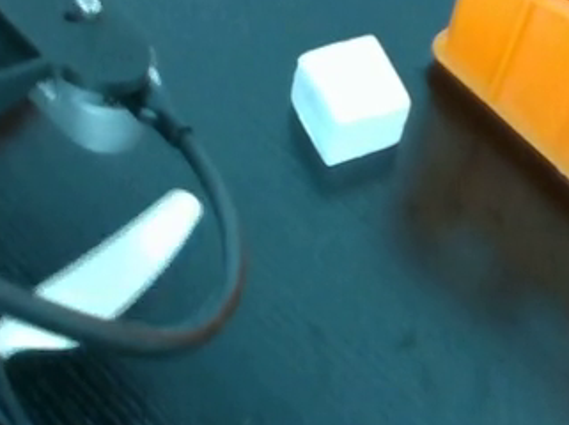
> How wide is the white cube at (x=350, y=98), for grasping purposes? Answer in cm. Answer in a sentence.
The white cube at (x=350, y=98) measures 4.4 cm across.
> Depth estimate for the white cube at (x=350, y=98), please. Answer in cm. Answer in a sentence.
The white cube at (x=350, y=98) is at a depth of 40.9 cm.
